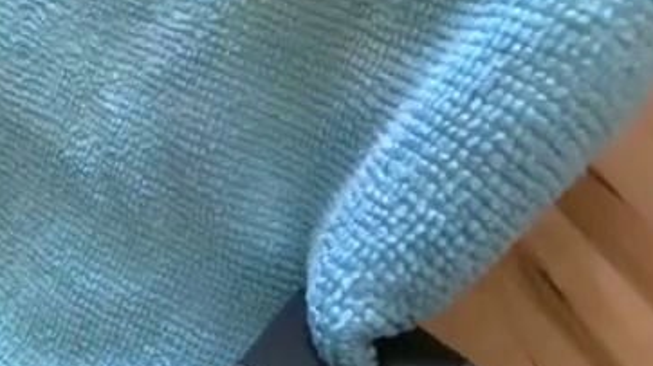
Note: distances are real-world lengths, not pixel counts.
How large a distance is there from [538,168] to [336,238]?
31 mm

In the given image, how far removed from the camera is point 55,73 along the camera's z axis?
0.128 metres

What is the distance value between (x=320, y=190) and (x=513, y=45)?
0.134ft

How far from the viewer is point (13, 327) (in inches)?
4.86

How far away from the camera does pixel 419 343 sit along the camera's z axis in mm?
81

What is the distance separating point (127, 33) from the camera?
0.123 meters

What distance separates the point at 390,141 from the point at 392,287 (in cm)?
2.3

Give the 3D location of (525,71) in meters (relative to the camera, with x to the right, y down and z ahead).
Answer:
(0.028, -0.016, 0.086)

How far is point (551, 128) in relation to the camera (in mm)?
85

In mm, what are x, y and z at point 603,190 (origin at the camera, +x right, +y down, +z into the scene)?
(44, 1, 98)

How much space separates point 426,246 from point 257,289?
40 mm

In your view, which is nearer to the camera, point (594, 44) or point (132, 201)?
point (594, 44)

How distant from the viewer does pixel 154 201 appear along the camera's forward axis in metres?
0.119

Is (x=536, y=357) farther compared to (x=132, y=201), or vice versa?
(x=132, y=201)

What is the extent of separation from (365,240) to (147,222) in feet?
0.177

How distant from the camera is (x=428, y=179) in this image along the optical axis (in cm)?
8.7

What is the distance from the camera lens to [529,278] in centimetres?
10.0

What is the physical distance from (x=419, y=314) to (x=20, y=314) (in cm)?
9.1

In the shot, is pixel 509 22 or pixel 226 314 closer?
pixel 509 22

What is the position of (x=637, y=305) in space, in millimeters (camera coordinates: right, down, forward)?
(49, 19, 95)

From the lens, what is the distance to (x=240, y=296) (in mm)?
113
